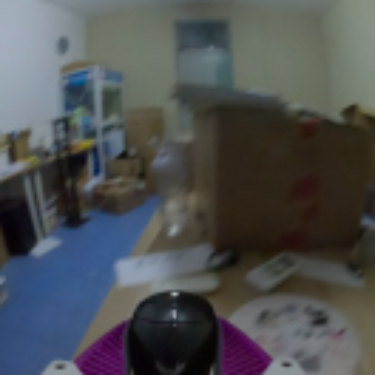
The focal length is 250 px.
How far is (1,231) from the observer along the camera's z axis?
1747mm

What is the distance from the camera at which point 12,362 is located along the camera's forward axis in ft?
2.52

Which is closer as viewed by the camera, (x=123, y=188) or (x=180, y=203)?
(x=180, y=203)

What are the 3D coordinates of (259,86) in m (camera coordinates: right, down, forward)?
(1.134, -1.608, 3.549)

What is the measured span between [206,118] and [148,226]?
341 mm

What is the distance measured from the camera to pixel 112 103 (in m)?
3.66

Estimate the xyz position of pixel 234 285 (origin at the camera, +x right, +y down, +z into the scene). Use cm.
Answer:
(9.1, 18.0, 43.4)

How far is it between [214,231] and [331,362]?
35.7cm

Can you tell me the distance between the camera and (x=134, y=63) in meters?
3.68

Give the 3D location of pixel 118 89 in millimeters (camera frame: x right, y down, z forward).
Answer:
(-1069, -1616, 3681)

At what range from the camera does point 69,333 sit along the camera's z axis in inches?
41.56

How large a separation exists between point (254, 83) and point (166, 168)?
3.54 m

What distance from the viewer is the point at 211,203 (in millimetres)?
537

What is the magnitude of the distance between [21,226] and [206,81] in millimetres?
3210

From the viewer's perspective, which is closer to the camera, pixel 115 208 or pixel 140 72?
pixel 115 208

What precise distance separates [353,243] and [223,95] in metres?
0.51

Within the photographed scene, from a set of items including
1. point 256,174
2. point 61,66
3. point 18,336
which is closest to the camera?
point 256,174

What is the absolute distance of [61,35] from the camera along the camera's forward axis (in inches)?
112.61

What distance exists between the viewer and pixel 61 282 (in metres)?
1.50

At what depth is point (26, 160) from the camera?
2.05 meters

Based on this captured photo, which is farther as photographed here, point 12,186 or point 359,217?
point 12,186

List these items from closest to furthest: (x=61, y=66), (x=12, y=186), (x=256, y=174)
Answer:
(x=256, y=174) → (x=12, y=186) → (x=61, y=66)

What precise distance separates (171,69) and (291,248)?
12.282ft
